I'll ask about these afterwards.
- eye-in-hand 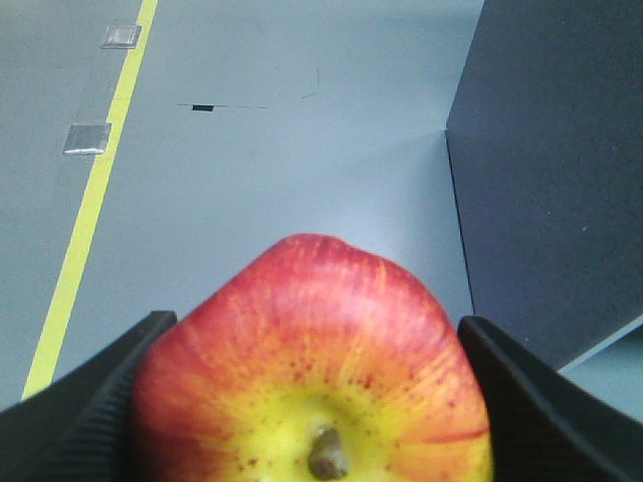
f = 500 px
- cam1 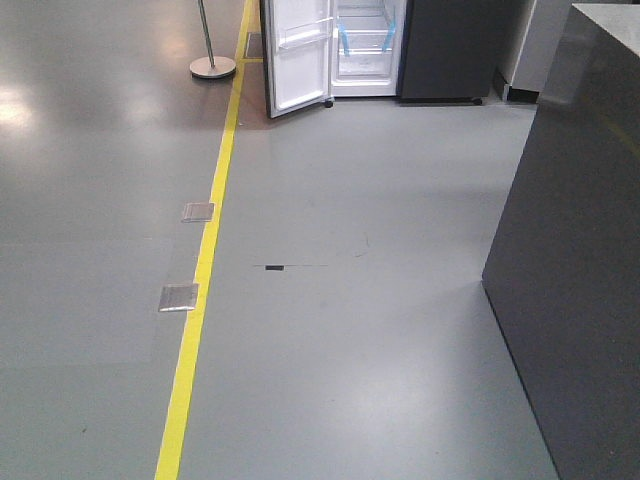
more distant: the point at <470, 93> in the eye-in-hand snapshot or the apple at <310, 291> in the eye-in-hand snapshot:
The point at <470, 93> in the eye-in-hand snapshot.
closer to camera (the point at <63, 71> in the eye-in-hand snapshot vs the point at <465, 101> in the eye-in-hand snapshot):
The point at <465, 101> in the eye-in-hand snapshot.
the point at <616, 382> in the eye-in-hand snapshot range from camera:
3.5 feet.
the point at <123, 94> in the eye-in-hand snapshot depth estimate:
5.0 feet.
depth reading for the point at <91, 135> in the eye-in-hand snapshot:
4.7 feet.
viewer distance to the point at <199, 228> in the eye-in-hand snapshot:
4.2 feet.
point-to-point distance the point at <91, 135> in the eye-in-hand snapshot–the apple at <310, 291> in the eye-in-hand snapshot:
5.0 feet.
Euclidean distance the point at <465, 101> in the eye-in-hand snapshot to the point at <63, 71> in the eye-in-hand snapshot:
4.1 feet.
